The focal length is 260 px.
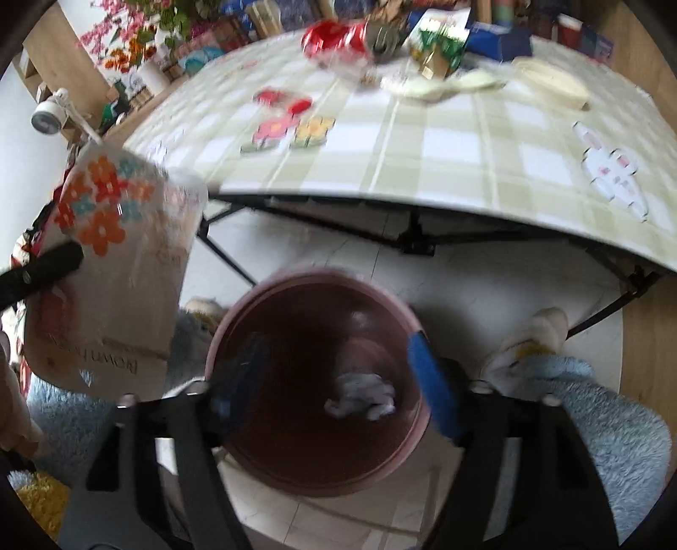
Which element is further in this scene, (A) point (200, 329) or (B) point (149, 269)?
(A) point (200, 329)

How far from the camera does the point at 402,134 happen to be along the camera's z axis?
0.498ft

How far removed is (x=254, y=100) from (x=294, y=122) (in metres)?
0.106

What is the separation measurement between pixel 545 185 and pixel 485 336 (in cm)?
51.0

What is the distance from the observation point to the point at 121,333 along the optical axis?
4.49 inches

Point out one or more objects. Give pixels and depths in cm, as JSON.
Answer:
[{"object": "crumpled wrapper", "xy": [360, 400], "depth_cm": 40.1}, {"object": "bin", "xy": [237, 321], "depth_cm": 30.9}]

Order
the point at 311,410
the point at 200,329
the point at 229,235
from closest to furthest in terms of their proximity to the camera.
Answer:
the point at 311,410, the point at 200,329, the point at 229,235

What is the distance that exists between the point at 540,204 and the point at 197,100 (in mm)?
482

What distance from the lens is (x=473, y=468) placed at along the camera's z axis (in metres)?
0.043

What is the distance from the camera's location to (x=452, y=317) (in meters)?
0.566

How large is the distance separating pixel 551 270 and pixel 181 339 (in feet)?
2.902

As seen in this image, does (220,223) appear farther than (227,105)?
Yes

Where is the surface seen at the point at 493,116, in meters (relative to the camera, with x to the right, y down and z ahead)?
(0.116, -0.117, 0.144)

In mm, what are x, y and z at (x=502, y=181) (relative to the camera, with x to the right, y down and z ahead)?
(92, -51, 120)

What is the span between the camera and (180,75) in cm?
83.7

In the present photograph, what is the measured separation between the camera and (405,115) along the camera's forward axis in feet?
0.529

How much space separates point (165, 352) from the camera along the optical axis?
0.445 ft

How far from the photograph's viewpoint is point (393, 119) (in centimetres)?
16.1
